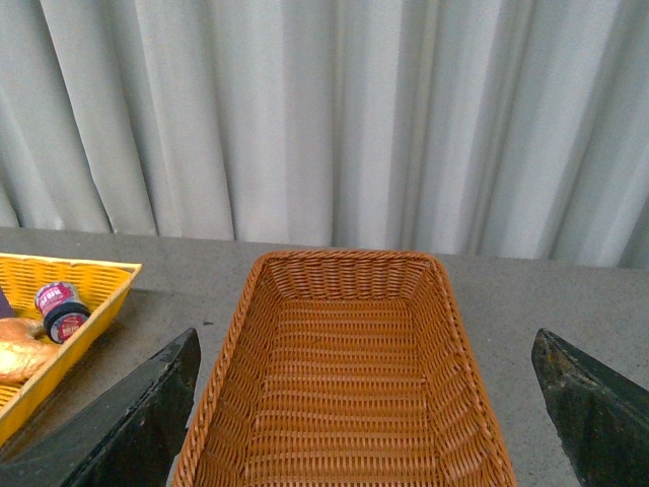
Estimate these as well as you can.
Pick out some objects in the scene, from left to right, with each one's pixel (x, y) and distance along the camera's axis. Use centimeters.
- purple box: [6, 311], 49.6 cm
- orange plastic-wrapped package: [21, 354], 42.1 cm
- yellow plastic bin: [103, 287], 53.1 cm
- white curtain: [507, 128], 60.3 cm

